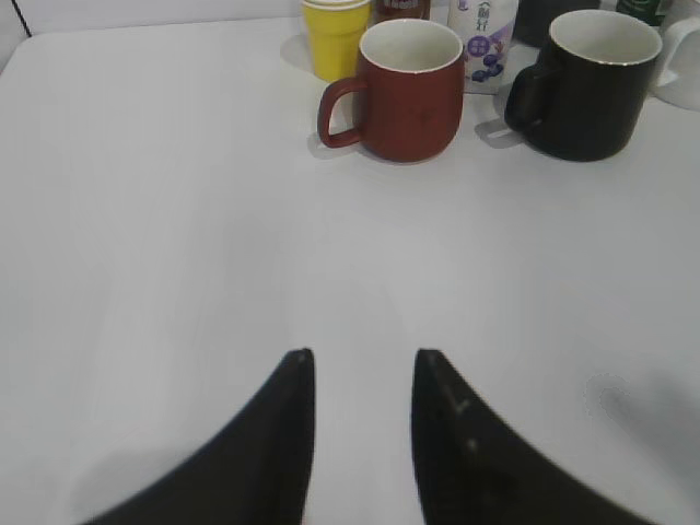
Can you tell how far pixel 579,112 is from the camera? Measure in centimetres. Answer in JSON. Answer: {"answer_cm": 40.6}
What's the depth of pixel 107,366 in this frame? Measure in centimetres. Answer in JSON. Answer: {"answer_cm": 31.3}
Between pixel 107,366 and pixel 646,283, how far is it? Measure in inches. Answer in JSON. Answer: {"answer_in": 13.2}
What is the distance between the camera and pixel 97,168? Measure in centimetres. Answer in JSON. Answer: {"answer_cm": 43.2}
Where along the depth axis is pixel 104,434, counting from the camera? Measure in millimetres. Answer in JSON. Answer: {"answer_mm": 287}
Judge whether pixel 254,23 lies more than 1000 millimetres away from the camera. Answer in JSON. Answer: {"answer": false}
